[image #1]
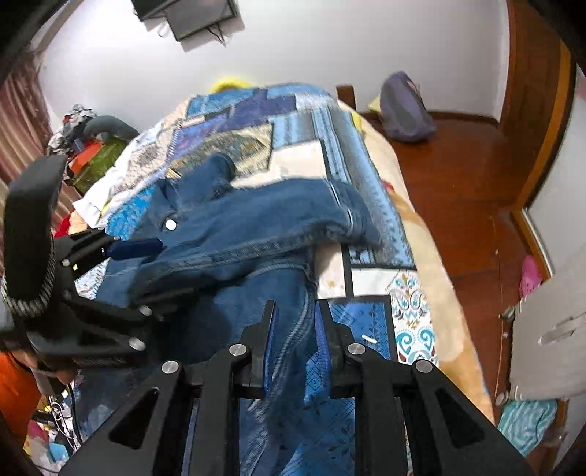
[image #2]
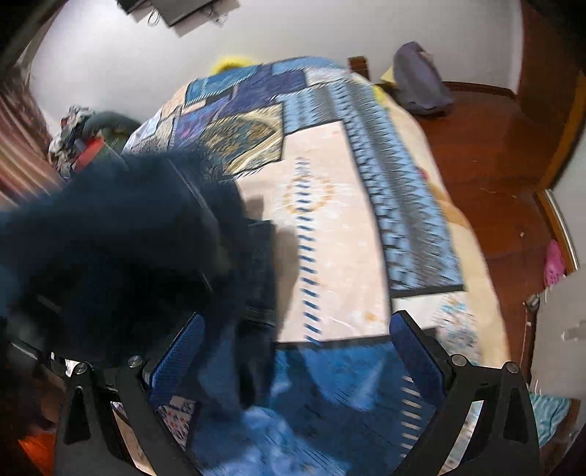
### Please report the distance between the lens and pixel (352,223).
0.202 meters

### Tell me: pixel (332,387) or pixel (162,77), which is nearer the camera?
pixel (332,387)

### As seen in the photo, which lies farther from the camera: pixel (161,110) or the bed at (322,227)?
pixel (161,110)

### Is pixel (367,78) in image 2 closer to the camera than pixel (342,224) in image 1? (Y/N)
N

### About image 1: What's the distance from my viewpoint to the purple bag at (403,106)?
1.064 meters

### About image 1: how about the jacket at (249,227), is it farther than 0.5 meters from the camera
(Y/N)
N

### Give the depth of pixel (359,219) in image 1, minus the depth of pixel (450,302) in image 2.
0.059 meters

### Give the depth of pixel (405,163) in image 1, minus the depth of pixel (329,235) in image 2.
0.905 meters

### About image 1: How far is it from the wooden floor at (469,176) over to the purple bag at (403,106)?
0.575 meters

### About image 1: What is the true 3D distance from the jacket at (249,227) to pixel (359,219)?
0.110 meters

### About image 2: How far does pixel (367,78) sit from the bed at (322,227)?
0.767 meters

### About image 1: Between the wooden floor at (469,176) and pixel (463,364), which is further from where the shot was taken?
the wooden floor at (469,176)

